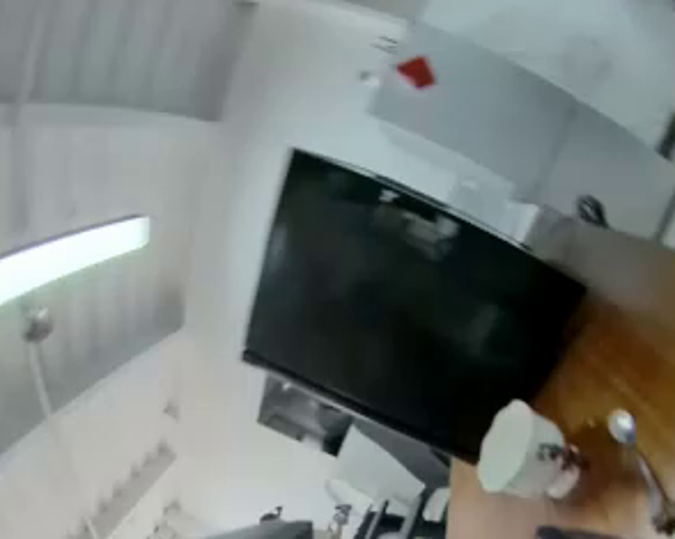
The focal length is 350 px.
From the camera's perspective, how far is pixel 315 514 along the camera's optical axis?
307.3cm

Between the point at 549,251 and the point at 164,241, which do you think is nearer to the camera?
the point at 549,251

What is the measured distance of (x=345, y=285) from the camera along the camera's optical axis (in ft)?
1.67

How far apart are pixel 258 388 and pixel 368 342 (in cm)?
265.4

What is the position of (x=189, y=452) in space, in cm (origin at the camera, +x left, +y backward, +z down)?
(179.1, -353.1, 197.3)

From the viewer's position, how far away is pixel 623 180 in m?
1.29

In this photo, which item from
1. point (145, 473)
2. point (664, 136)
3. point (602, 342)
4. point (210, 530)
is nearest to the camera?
point (602, 342)

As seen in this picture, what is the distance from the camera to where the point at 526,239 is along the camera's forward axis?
3.139 feet

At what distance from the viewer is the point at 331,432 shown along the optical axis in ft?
7.56

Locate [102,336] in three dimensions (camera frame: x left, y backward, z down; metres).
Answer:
(1.766, -2.405, 0.396)

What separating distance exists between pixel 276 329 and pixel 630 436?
0.51 metres

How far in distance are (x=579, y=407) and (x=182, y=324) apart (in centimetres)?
320.4

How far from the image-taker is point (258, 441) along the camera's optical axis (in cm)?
306.8

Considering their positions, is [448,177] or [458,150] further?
[448,177]

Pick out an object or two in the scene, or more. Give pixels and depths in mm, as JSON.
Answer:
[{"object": "cup", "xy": [526, 452], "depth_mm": 251}]

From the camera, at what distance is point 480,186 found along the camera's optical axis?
3.468 ft

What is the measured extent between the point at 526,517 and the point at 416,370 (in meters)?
0.27

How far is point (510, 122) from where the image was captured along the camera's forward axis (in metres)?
1.42
